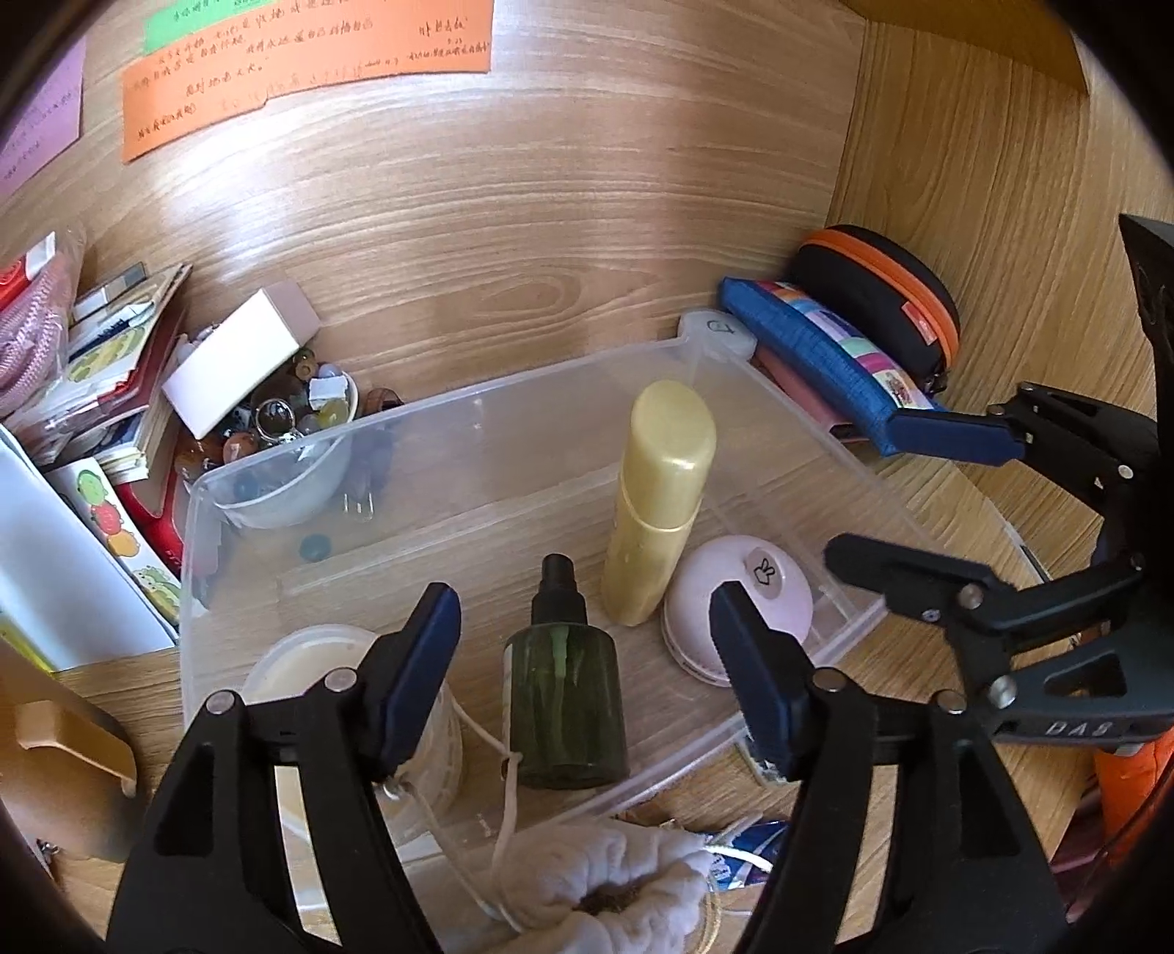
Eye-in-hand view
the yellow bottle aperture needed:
2.4 cm
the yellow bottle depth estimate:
11.6 cm
